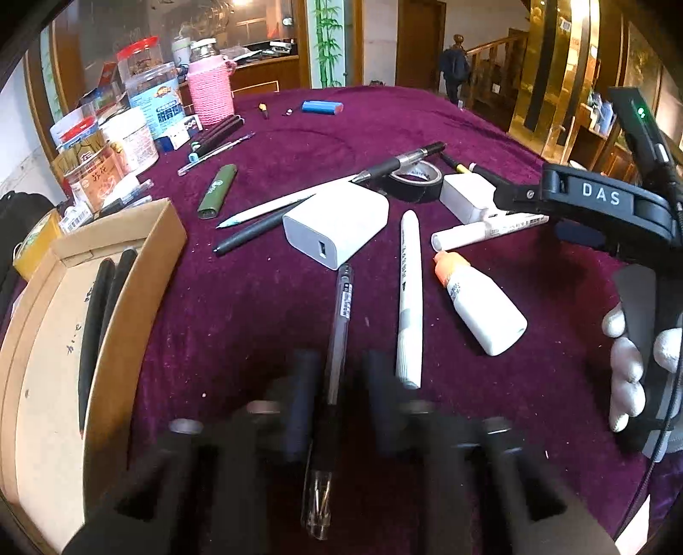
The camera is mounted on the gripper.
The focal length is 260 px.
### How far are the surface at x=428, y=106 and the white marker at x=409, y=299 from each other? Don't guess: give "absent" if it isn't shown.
19.9 in

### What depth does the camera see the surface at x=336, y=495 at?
3.4 in

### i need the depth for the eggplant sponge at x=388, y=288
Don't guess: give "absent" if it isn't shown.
absent

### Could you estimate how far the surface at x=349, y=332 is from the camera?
5.4 in

